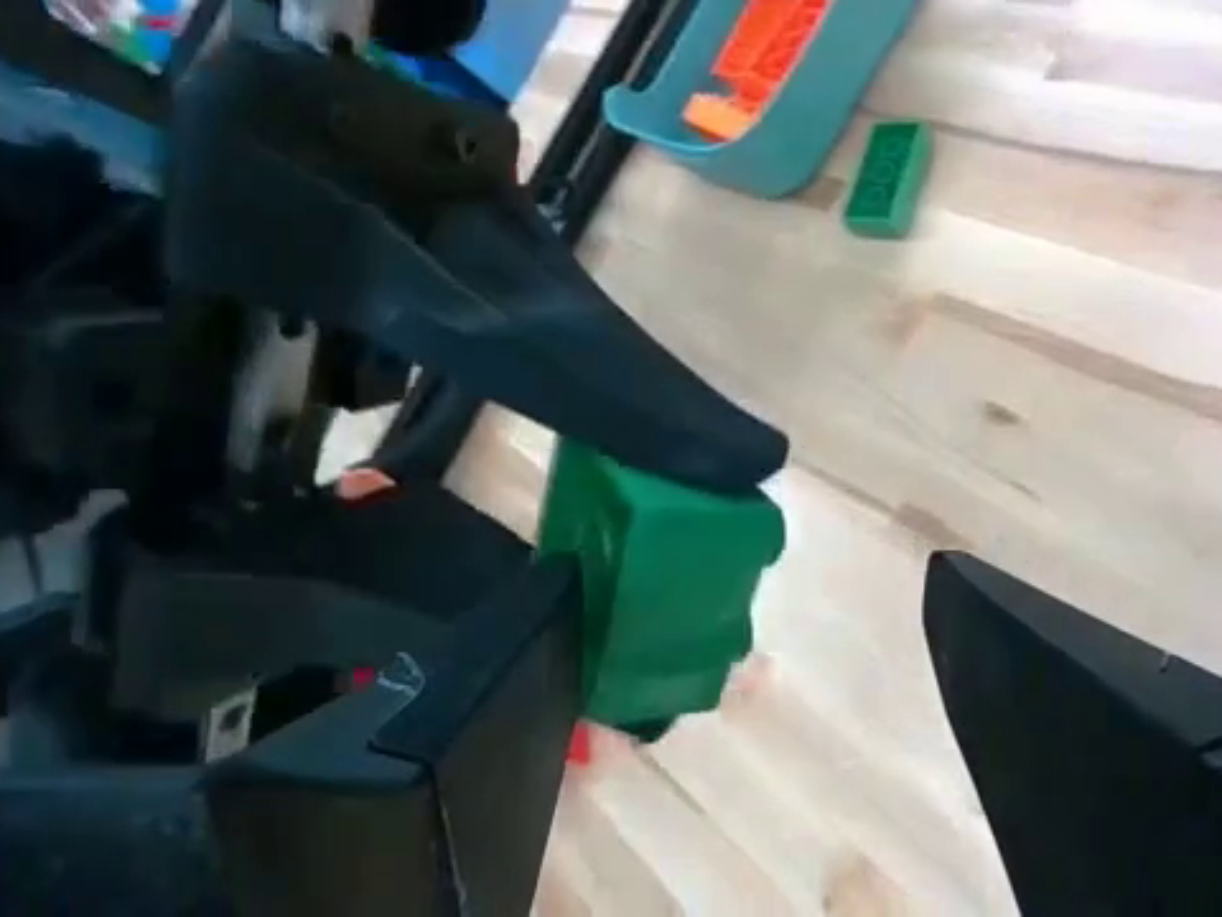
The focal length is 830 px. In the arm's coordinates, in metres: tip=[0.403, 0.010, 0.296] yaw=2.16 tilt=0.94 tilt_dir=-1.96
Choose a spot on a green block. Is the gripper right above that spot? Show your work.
Green block: at (675, 546)
Going straight down, the gripper lands at: (775, 592)
Offset right in the picture ≈ -0.004 m
Offset up in the picture ≈ 0.004 m
Picture right, in the arm's axes = (cos(yaw), sin(yaw)) = (cos(2.16), sin(2.16)) = (-0.556, 0.831)
Picture up, in the arm's axes = (-sin(yaw), cos(yaw)) = (-0.831, -0.556)
Move = offset right × picture right + offset up × picture up = -0.004 × (-0.556, 0.831) + 0.004 × (-0.831, -0.556) = (-0.001, -0.006) m
Target = tip + move = (0.403, 0.010) + (-0.001, -0.006) = (0.402, 0.004) m
Length of the move = √((-0.001)² + (-0.006)²) = 0.006 m
Lined up (within 0.02 m)? 0.006 < 0.02, so yes
